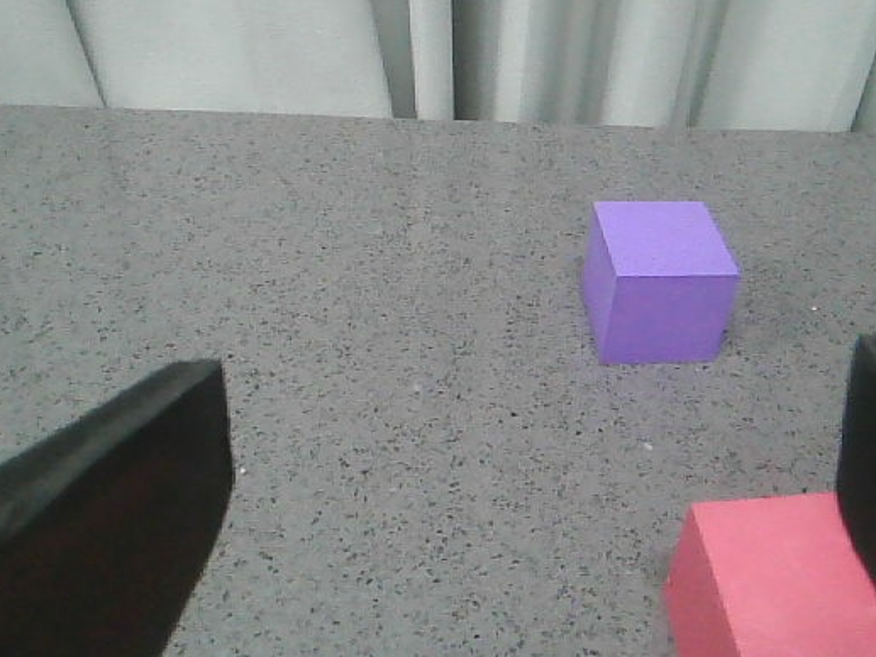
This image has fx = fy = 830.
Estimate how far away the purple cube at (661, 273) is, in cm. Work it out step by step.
True size ≈ 8.2 cm
Endpoints: (661, 202), (661, 361)
Size in pixels = 361 − 202 = 159 px
Depth = focal length × true size ÷ size in pixels = 830 × 8.2 ÷ 159 = 42.8 cm
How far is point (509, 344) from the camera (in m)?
0.43
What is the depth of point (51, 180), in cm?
50.7
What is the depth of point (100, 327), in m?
0.41
